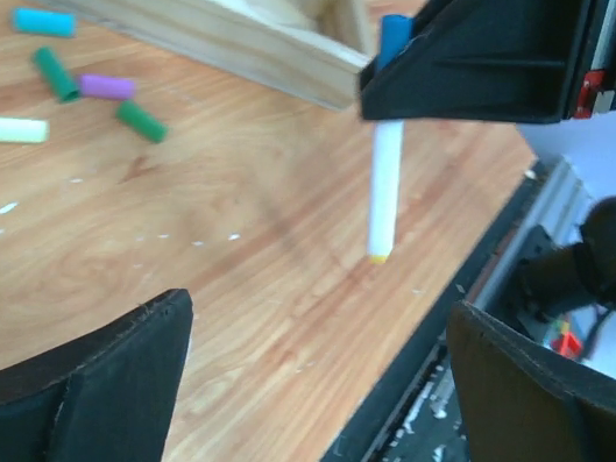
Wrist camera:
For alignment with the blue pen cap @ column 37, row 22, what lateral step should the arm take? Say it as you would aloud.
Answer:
left: sixteen centimetres
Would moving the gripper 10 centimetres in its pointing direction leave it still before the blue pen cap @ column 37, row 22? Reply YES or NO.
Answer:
YES
